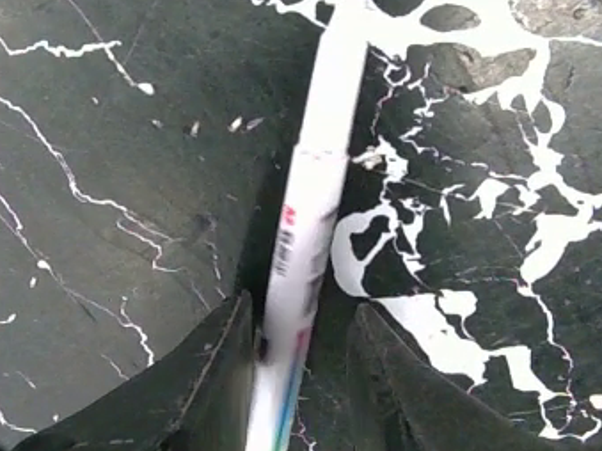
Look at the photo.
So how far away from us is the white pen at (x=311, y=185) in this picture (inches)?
4.9 in.
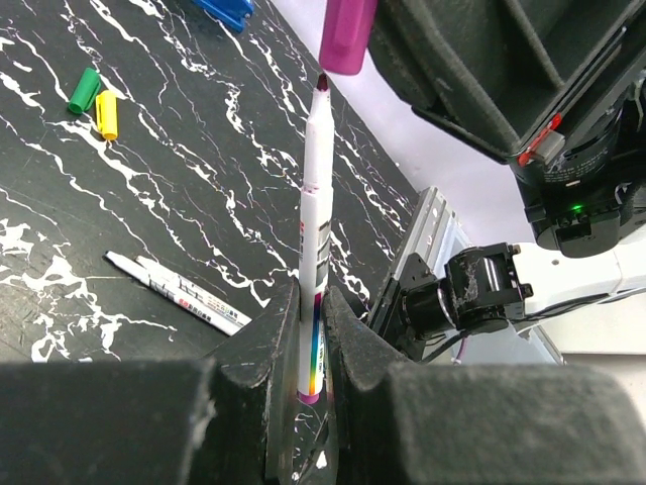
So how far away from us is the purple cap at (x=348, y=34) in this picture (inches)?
3.5 in.
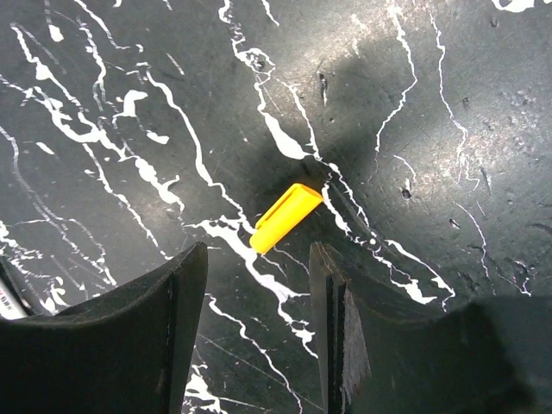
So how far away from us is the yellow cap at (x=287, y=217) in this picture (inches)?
6.2 in.
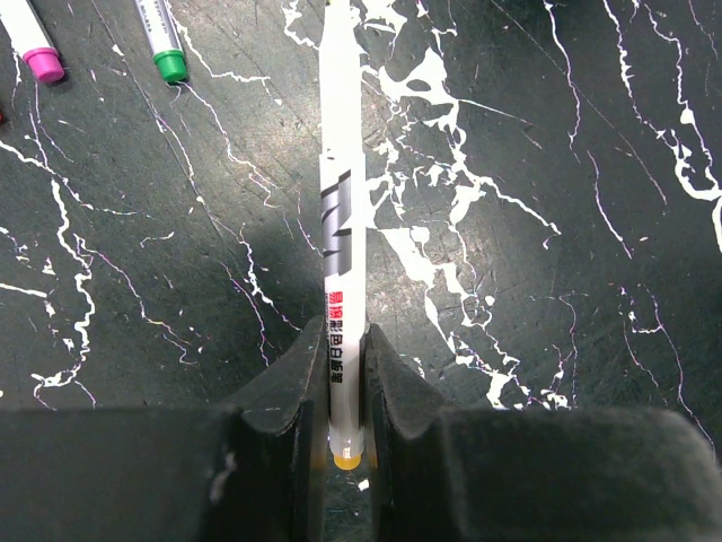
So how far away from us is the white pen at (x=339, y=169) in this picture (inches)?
3.7 in.
